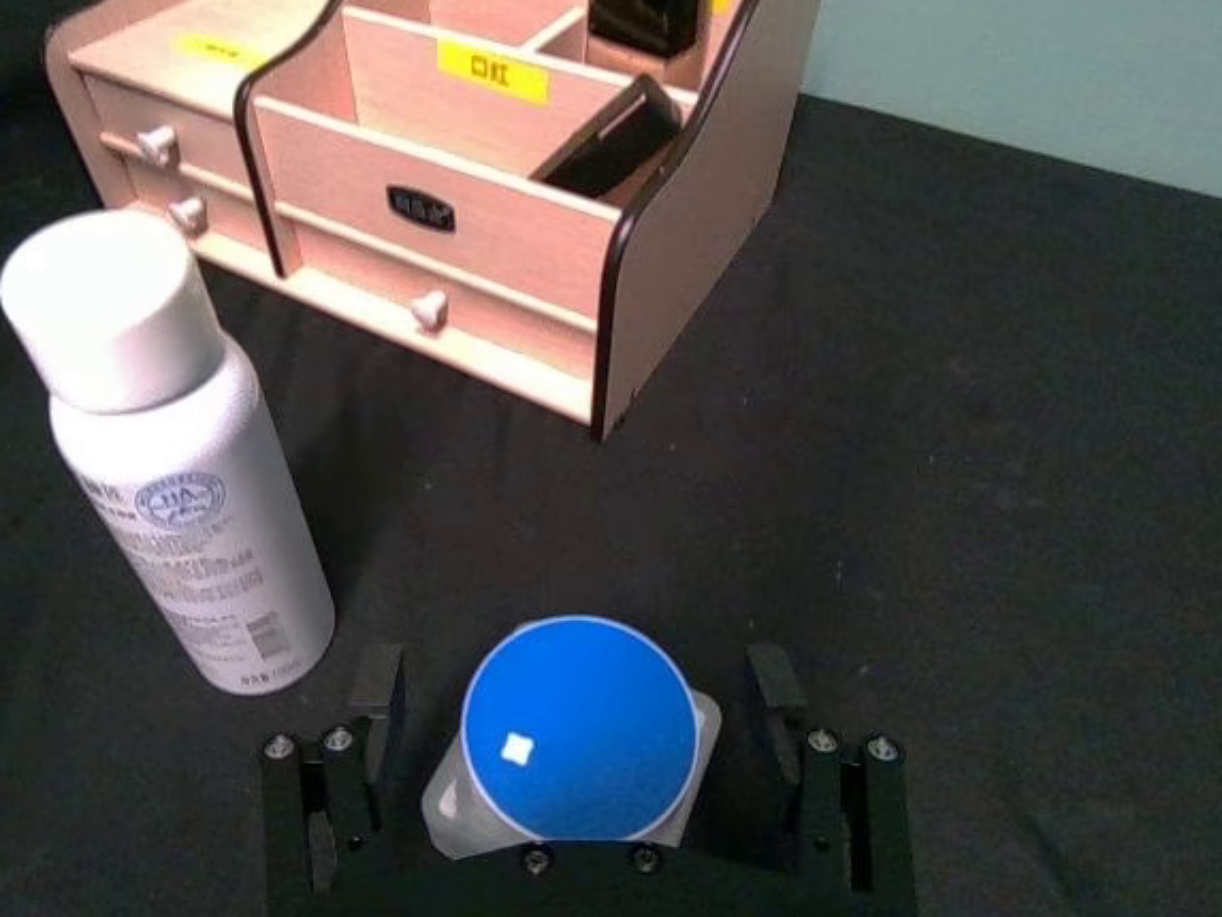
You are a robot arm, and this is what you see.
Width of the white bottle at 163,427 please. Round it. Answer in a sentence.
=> The white bottle at 163,427 is roughly 0.04 meters across.
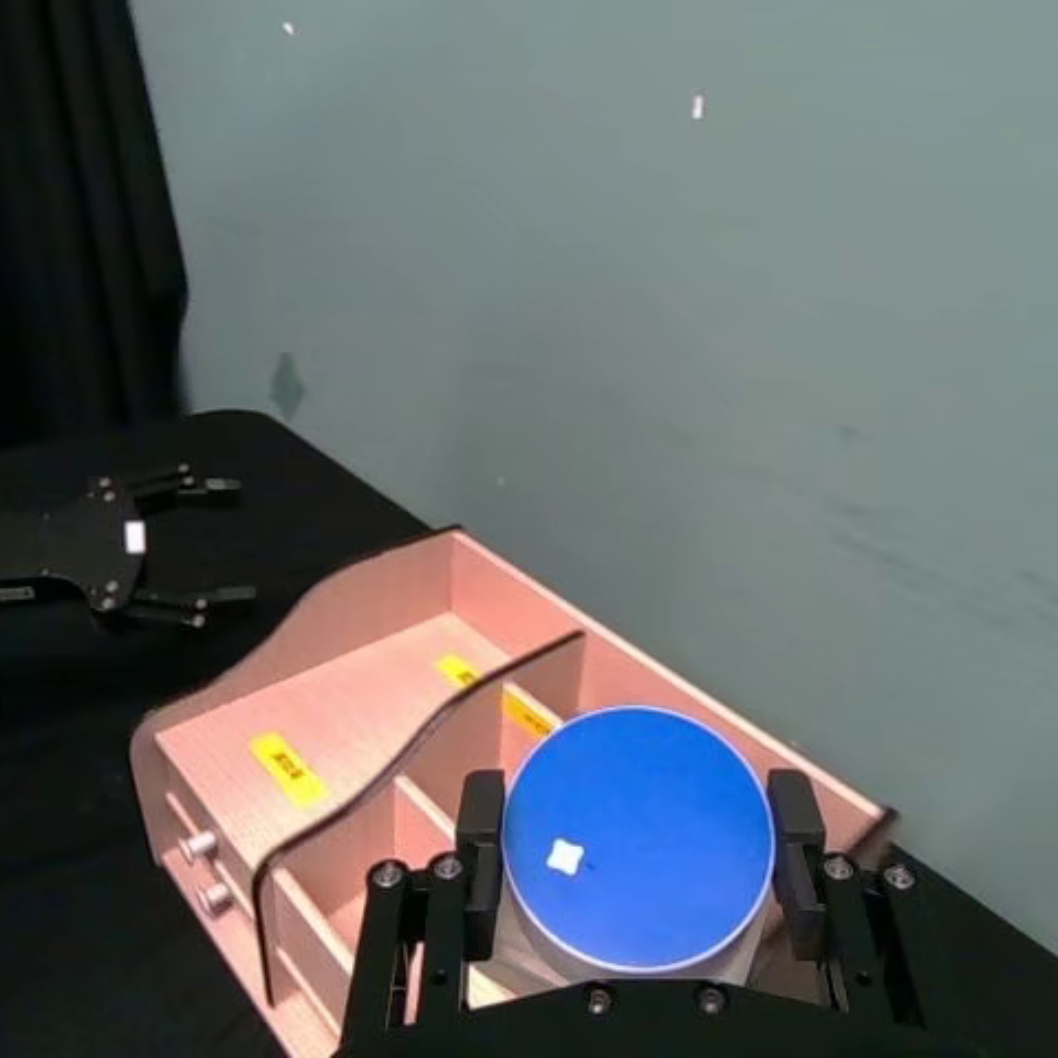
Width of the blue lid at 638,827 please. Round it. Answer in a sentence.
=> The blue lid at 638,827 is roughly 0.05 meters across.
